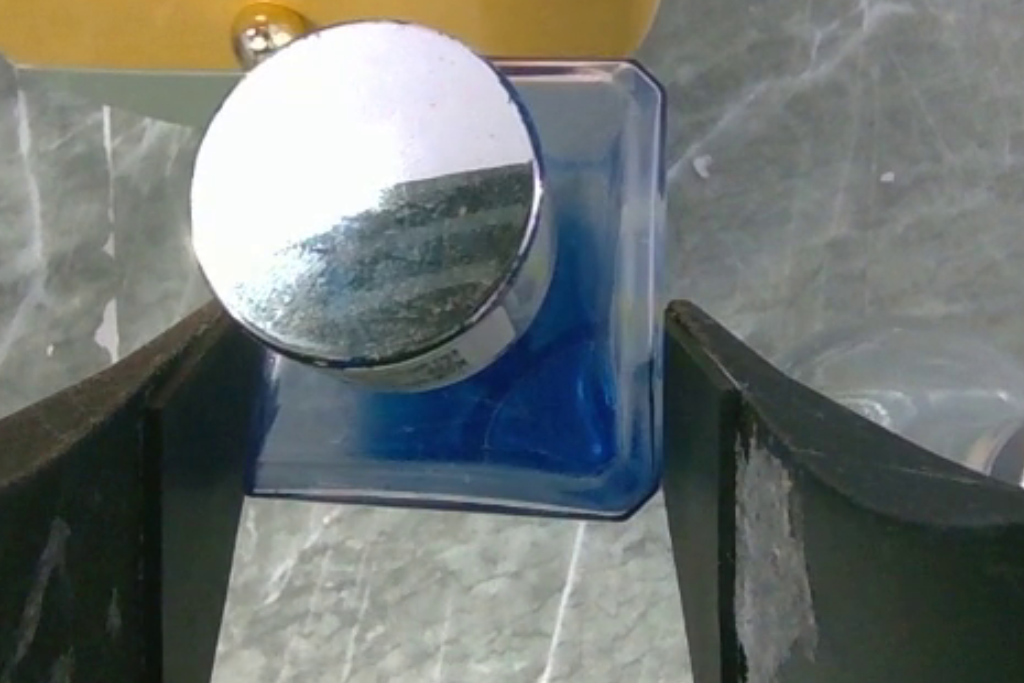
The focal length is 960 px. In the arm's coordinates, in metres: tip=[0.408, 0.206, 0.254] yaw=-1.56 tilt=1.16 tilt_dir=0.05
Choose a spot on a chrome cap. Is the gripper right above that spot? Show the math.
Chrome cap: pixel (366, 192)
Going straight down, the gripper lands at: (460, 324)
Error right in the image ≈ -0.004 m
Error up in the image ≈ 0.006 m
Image right, in the arm's axes = (cos(yaw), sin(yaw)) = (cos(-1.56), sin(-1.56)) = (0.011, -1.000)
Image up, in the arm's axes = (-sin(yaw), cos(yaw)) = (1.000, 0.011)
Move = error right × image right + error up × image up = -0.004 × (0.011, -1.000) + 0.006 × (1.000, 0.011) = (0.006, 0.004) m
New position = tip + move = (0.408, 0.206) + (0.006, 0.004) = (0.414, 0.210) m
Distance to move = √(0.006² + 0.004²) = 0.007 m
Lined up (within 0.02 m)? 0.007 < 0.02, so yes
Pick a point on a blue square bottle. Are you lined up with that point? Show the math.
Blue square bottle: pixel (582, 364)
Going straight down, the gripper lands at: (460, 324)
Error right in the image ≈ 0.019 m
Error up in the image ≈ -0.008 m
Image right, in the arm's axes = (cos(yaw), sin(yaw)) = (cos(-1.56), sin(-1.56)) = (0.011, -1.000)
Image up, in the arm's axes = (-sin(yaw), cos(yaw)) = (1.000, 0.011)
Move = error right × image right + error up × image up = 0.019 × (0.011, -1.000) + (-0.008) × (1.000, 0.011) = (-0.008, -0.019) m
New position = tip + move = (0.408, 0.206) + (-0.008, -0.019) = (0.400, 0.187) m
Distance to move = √((-0.008)² + (-0.019)²) = 0.021 m
Lined up (within 0.02 m)? 0.021 ≥ 0.02, so no
